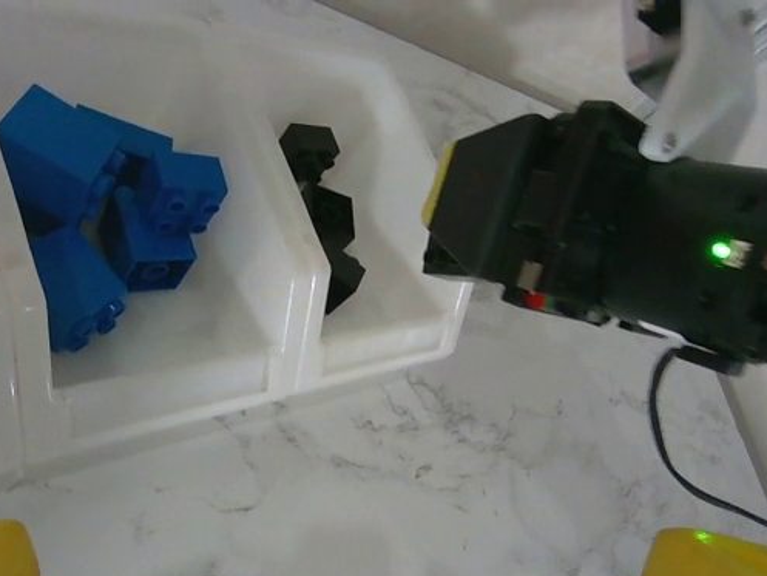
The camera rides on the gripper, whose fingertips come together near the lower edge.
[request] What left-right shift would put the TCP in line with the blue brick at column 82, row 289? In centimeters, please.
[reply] 11.0 to the left
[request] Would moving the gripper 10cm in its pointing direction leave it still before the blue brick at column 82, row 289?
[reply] Yes
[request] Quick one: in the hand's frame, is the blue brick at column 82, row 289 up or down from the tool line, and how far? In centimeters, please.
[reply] 2.4 down
